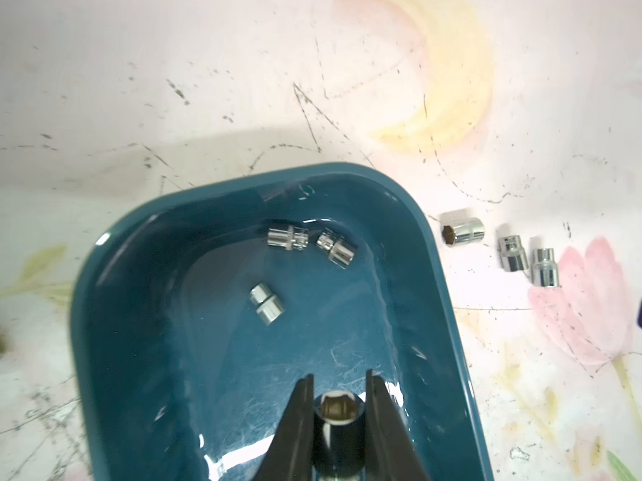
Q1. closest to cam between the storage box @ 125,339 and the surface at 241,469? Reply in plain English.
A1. Between the surface at 241,469 and the storage box @ 125,339, the nearer to the camera turns out to be the storage box @ 125,339.

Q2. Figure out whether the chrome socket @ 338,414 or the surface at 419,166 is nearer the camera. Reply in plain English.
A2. Between the chrome socket @ 338,414 and the surface at 419,166, the nearer to the camera turns out to be the chrome socket @ 338,414.

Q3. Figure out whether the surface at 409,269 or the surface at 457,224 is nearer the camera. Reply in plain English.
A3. Of the surface at 409,269 and the surface at 457,224, the one nearer the lens is the surface at 409,269.

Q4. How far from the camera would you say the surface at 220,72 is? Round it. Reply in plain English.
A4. The z-distance from the camera to the surface at 220,72 is 20 cm.

